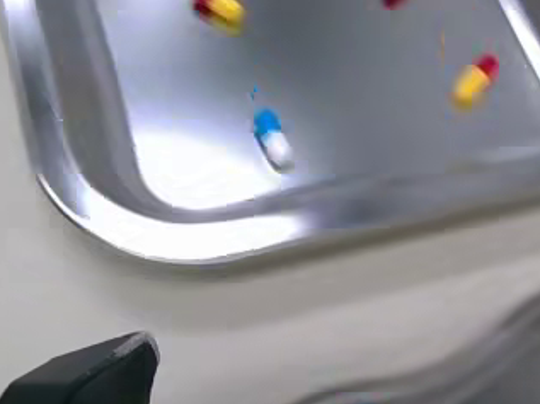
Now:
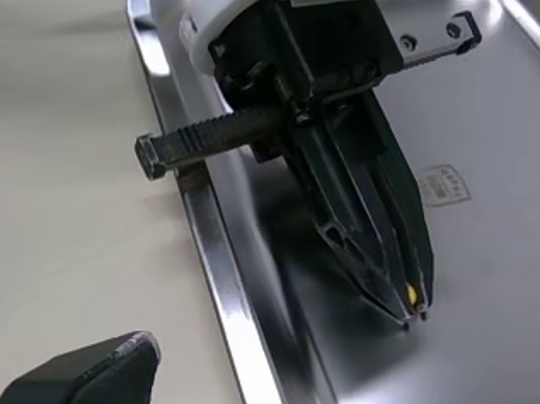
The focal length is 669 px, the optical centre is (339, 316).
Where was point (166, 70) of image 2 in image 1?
out of view
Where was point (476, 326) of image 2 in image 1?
[264, 42]
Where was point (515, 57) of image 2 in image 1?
out of view
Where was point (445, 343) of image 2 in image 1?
[231, 53]
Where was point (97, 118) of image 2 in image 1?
out of view
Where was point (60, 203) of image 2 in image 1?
out of view
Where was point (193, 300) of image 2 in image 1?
out of view
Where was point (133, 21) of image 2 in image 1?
out of view
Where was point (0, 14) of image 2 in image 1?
out of view
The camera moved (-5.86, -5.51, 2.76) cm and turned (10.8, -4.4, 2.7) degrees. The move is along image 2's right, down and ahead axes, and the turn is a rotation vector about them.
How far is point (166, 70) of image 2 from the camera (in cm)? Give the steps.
Match in image 1: out of view, so can't triangulate
Estimated depth ≈ 25.5 cm
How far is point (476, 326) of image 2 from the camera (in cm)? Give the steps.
Match in image 1: (264, 42)
Lens distortion: small
Corrected for the turn = (264, 42) rotated by (-10.8, 4.4, -2.7) degrees = (309, 184)
Disparity in x = 309 − 476 = -167 px
Pixels from centre = 309 − 339 = -30 px
Depth = (focal length × move right − pixels from centre × move ahead) ÷ disparity = (669 × (-5.86) − (-30) × 2.76) ÷ (-167) = (-3920.34 − (-82.8)) ÷ (-167) = -3837.54 ÷ (-167) = 23.0 cm
